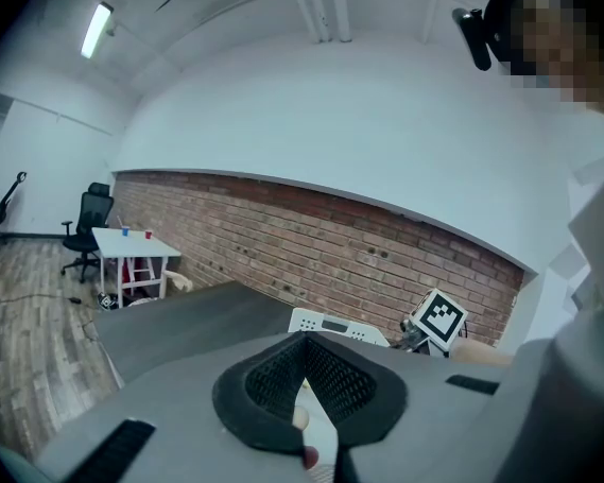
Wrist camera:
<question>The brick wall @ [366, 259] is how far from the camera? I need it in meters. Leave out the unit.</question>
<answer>0.818</answer>
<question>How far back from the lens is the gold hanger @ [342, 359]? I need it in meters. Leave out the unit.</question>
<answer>Not in this picture</answer>
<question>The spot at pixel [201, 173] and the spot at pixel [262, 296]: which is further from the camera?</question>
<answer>spot at pixel [201, 173]</answer>
